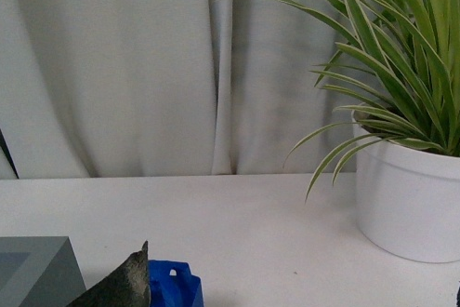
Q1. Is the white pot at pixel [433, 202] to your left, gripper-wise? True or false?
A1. false

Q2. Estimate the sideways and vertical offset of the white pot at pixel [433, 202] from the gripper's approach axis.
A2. right: 0.151 metres and down: 0.111 metres

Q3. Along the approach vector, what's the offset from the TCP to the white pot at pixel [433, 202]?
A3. 0.227 metres

